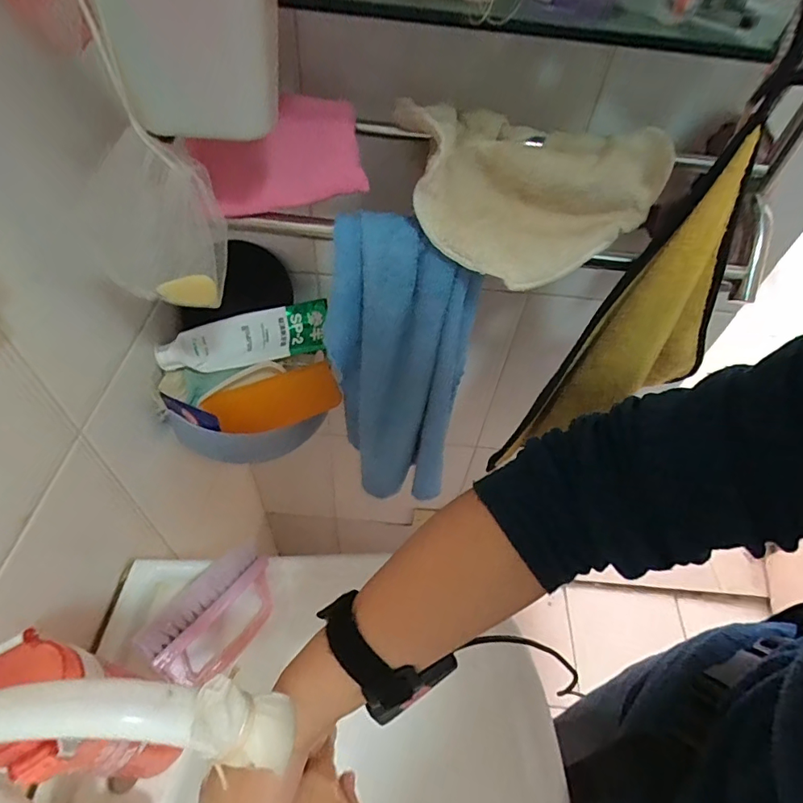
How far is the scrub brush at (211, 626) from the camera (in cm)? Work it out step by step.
Opposite edges: (156, 674), (268, 561)
Physical span across the view ≈ 15.1 cm
Apparent span = √((268 - 156)² + (674 - 561)²) = 159 px
Focal length ≈ 490 px
Distance from the camera = focal length × physical span / apparent span = 490 × 15.1 / 159 = 46.5 cm
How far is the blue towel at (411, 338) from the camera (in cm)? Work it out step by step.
Opposite edges: (411, 217), (382, 498)
Physical span across the view ≈ 27.2 cm
Apparent span = √((411 - 382)² + (498 - 217)²) = 282 px
Distance from the camera = focal length × physical span / apparent span = 490 × 27.2 / 282 = 47.3 cm
